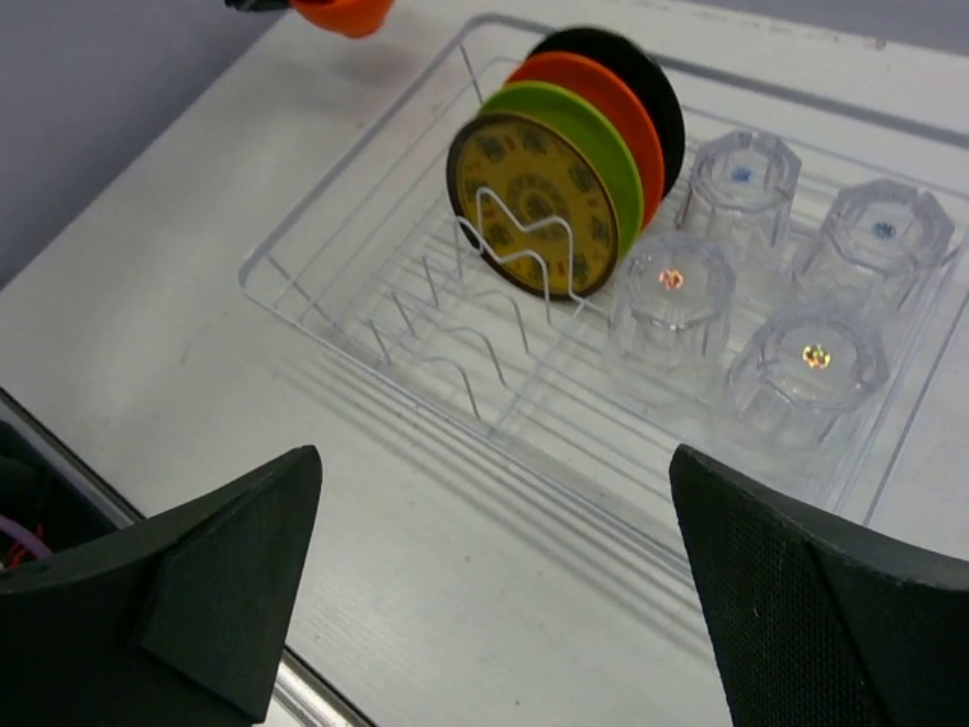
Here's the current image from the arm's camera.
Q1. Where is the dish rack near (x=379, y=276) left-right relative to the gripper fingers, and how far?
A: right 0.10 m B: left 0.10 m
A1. B

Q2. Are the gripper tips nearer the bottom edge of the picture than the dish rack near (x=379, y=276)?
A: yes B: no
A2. A

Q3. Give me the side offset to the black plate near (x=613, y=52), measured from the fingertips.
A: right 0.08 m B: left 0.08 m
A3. A

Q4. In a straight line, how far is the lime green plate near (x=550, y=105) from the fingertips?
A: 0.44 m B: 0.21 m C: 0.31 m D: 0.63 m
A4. C

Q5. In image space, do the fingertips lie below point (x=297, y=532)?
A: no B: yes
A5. A

